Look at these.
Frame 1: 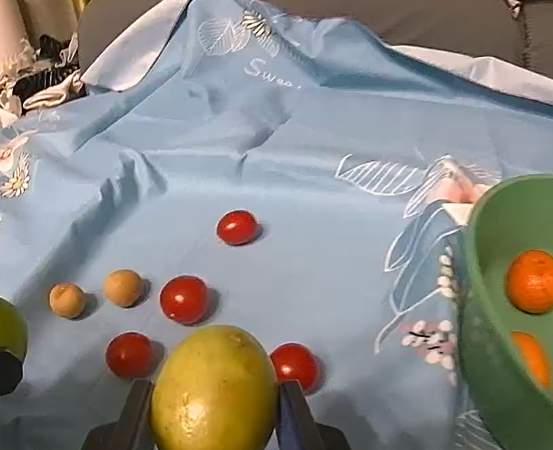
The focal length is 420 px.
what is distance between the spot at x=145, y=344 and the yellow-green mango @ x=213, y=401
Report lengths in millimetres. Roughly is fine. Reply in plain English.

~147 mm

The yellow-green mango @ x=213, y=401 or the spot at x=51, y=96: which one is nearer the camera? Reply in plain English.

That's the yellow-green mango @ x=213, y=401.

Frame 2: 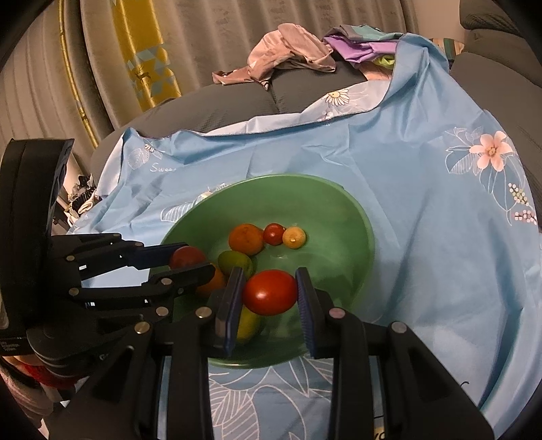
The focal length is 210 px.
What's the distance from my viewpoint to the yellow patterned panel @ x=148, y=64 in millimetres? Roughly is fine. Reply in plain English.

The depth is 663 mm.

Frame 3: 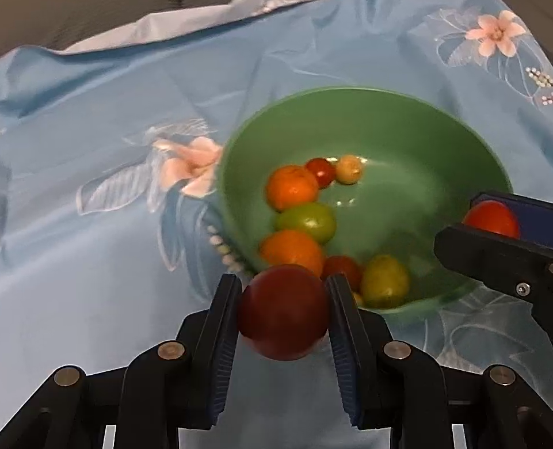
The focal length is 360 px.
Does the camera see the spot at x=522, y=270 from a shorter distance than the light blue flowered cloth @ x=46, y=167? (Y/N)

Y

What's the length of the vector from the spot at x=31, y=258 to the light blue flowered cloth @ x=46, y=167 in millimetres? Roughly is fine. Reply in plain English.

About 125 mm.

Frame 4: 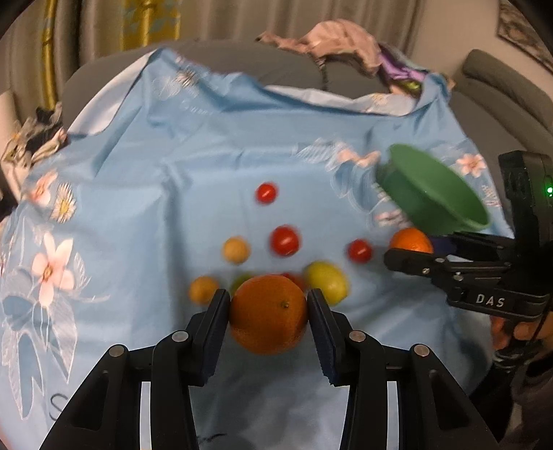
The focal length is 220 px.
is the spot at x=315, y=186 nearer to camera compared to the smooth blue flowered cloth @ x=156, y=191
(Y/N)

N

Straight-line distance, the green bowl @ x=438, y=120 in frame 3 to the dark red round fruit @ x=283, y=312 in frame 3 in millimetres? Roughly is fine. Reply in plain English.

~238 mm

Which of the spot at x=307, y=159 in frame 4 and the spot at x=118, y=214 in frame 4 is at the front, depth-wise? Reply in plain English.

Should be the spot at x=118, y=214 in frame 4.

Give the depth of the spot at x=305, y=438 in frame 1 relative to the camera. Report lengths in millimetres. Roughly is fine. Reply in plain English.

Its depth is about 84 mm.

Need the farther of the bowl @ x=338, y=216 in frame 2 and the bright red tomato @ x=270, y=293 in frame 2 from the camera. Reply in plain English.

Probably the bowl.

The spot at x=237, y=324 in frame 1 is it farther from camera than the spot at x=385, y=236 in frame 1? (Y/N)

N

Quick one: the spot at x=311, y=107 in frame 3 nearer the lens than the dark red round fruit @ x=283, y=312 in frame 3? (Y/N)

N

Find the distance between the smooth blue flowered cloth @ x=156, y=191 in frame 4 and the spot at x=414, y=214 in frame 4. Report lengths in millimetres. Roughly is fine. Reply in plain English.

Estimated: 309 mm.

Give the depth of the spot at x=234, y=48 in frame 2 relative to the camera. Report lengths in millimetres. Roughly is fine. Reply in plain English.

Roughly 698 mm.

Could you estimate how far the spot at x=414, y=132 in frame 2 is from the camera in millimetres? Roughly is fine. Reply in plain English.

I'd estimate 379 mm.

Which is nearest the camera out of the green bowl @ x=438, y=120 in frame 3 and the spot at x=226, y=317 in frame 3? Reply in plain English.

The spot at x=226, y=317 in frame 3 is closest.

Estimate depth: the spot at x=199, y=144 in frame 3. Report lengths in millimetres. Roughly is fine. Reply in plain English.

It's about 335 mm away.

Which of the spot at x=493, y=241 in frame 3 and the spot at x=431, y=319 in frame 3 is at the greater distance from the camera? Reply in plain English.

Probably the spot at x=431, y=319 in frame 3.

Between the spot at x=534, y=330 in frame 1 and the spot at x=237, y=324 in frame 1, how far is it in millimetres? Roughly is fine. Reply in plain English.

I'd say 196 mm.

